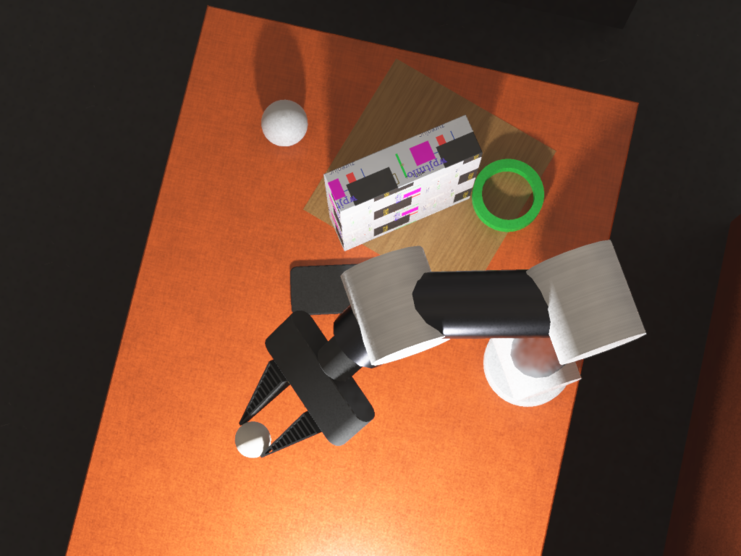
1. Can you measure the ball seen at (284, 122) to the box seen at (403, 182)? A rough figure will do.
About 0.3 meters
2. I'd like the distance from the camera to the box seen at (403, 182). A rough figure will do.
About 2.0 meters
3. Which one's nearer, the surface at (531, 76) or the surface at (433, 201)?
The surface at (433, 201)
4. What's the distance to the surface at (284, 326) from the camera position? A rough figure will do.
About 1.8 meters
